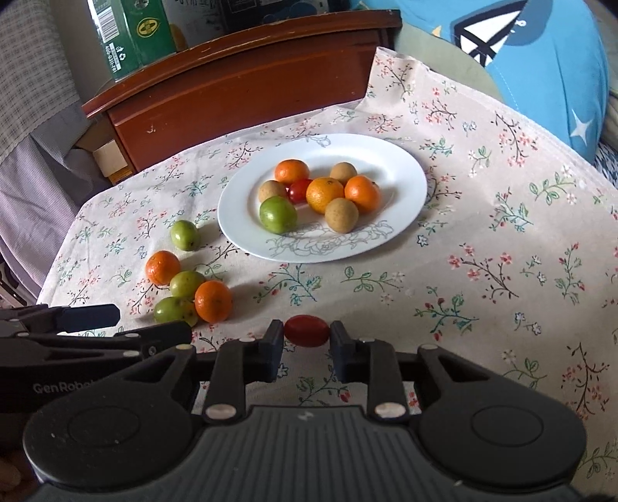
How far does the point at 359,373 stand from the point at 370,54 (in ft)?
1.404

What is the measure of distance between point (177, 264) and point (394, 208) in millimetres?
195

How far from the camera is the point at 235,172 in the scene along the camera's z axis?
0.346m

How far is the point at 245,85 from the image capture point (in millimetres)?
354

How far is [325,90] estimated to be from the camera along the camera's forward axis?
0.378 meters

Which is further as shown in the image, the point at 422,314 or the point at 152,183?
the point at 152,183

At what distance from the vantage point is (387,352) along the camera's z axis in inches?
3.43

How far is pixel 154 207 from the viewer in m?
0.339

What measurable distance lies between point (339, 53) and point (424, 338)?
387mm

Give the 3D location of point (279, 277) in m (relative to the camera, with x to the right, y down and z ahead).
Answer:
(-0.020, 0.013, 0.216)

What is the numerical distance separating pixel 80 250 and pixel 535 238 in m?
0.538

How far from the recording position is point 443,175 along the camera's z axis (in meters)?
0.269

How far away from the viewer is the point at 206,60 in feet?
0.989

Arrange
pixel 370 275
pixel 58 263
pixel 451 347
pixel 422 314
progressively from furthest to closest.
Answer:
pixel 58 263, pixel 370 275, pixel 422 314, pixel 451 347

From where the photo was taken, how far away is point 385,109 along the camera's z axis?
0.373 meters

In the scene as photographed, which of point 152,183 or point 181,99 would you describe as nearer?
point 181,99

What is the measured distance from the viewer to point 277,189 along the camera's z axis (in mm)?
256

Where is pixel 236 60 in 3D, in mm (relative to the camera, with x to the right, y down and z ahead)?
(-96, -276, 320)

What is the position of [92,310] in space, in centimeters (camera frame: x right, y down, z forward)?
(-16.4, 3.9, 17.5)

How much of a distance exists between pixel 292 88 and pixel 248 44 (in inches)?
3.88

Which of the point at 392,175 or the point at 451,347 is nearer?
the point at 451,347

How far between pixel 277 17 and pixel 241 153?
1.193 feet

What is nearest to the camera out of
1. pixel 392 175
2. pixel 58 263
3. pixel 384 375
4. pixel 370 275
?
pixel 384 375
